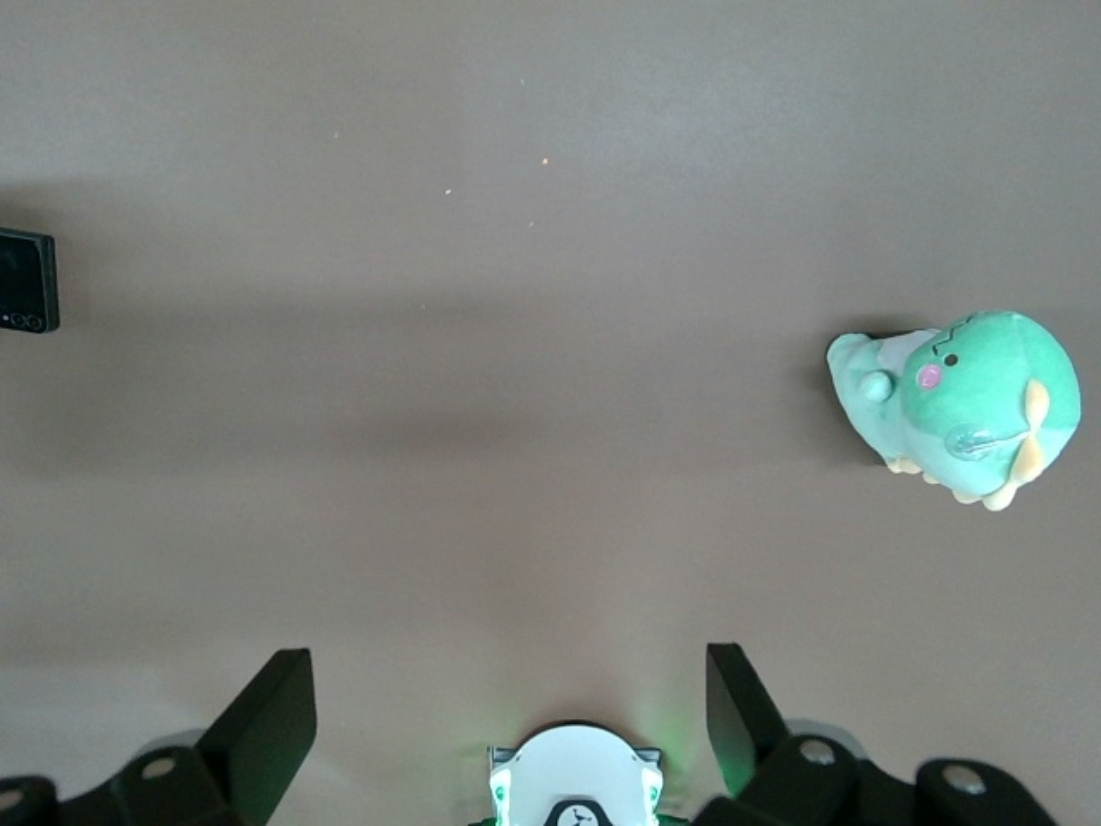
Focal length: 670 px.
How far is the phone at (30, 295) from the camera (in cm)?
57.5
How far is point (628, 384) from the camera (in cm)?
58.9
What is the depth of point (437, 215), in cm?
54.6
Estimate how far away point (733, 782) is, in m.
0.12
